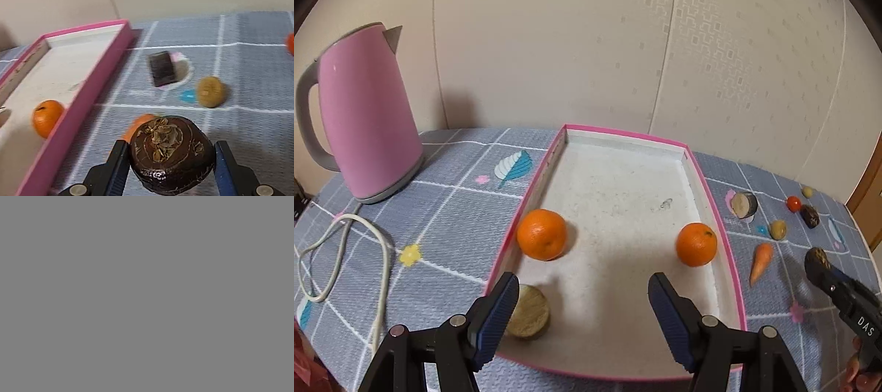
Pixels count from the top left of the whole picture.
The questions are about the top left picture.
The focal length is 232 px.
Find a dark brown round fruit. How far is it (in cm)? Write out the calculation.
Location: (172, 156)
Endpoints: (136, 175), (202, 132)
Apparent size = √((202 - 136)² + (175 - 132)²) = 79 px
Physical size ≈ 3.9 cm
Depth = focal length × physical size / apparent size = 232 × 3.9 / 79 = 11.5 cm
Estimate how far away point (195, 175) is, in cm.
10.2
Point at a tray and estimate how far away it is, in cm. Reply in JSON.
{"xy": [82, 109], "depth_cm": 22.0}
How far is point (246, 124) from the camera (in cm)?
18.0
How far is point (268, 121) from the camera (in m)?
0.177
